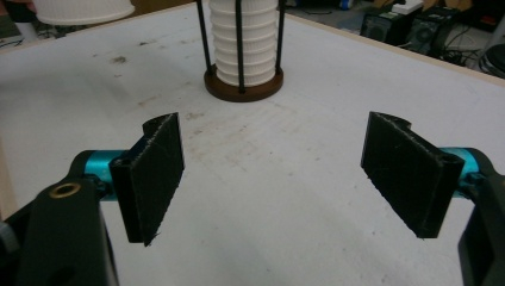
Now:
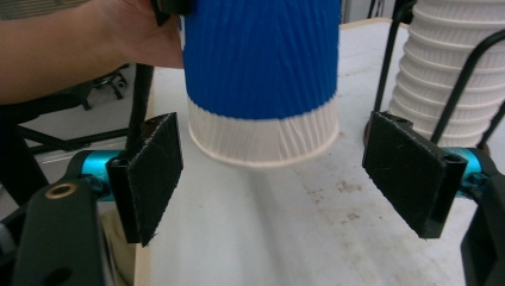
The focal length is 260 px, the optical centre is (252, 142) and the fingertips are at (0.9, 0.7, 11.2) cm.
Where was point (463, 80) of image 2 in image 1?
[240, 34]
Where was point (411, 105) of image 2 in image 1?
[222, 57]
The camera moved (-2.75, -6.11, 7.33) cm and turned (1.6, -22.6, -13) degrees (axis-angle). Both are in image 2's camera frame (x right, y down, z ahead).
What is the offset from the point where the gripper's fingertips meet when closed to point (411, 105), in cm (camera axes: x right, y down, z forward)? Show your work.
In image 1: (222, 57)
Lens distortion: small
Without the rotation = (222, 57) rotated by (-1.6, 22.6, 13) degrees = (346, 68)
Shift in x = 346 - 411 = -65 px
Pixels from centre = 346 - 252 = 94 px
Depth = (focal length * move right - pixels from centre * move ahead) / shift = (260 * (-2.75) - 94 * 7.33) / (-65) = (-715 - 689.02) / (-65) = -1404.02 / (-65) = 21.6 cm
Right of the camera ≈ 13.4 cm
Down from the camera ≈ -3.1 cm
From the fingertips = (right, down, depth) - fingertips = (13.4, -3.1, 21.6) - (0.9, 0.7, 11.2) = (12.5, -3.8, 10.4) cm
Would the fingertips close on that exact spot? no
